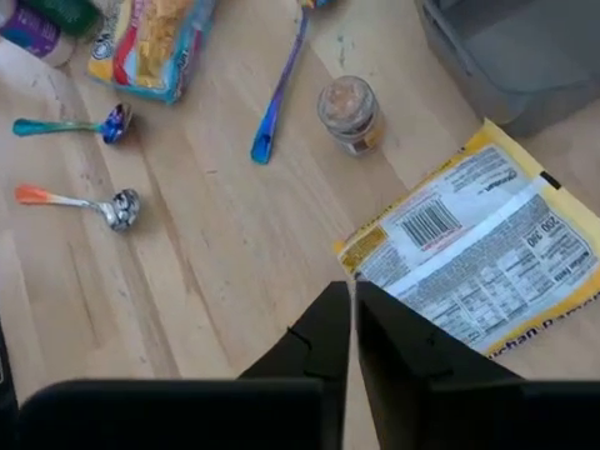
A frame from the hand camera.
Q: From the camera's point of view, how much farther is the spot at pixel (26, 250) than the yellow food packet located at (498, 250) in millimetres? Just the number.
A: 195
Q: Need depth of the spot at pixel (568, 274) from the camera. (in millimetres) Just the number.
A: 231
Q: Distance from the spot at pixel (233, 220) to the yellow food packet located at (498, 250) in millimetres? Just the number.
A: 207
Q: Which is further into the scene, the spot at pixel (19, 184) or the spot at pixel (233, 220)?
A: spot at pixel (19, 184)
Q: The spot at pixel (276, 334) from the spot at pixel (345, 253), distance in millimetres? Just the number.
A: 86
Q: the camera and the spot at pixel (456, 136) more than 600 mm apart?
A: No
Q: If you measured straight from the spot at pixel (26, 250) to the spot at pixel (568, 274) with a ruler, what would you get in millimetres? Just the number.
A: 491
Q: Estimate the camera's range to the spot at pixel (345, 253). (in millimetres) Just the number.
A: 284
